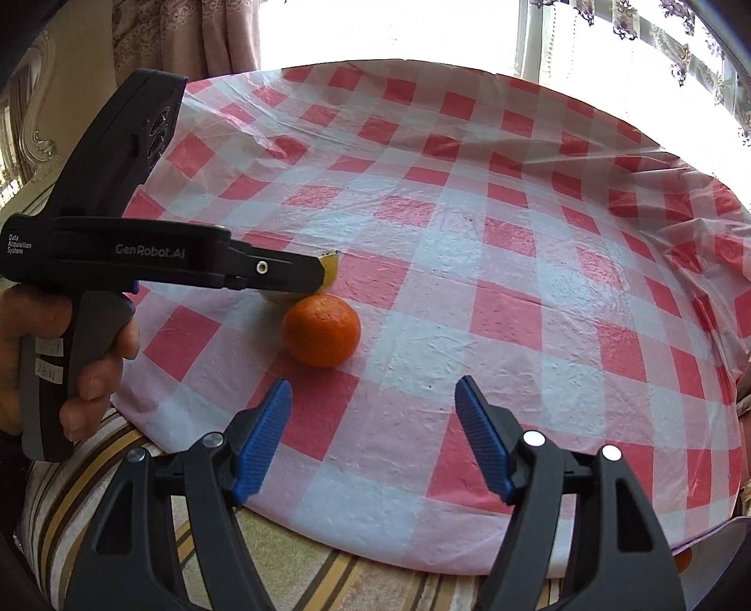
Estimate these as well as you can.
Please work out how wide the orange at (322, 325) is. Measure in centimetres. Approximately 4.4 cm.
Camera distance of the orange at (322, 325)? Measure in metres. Approximately 0.152 m.
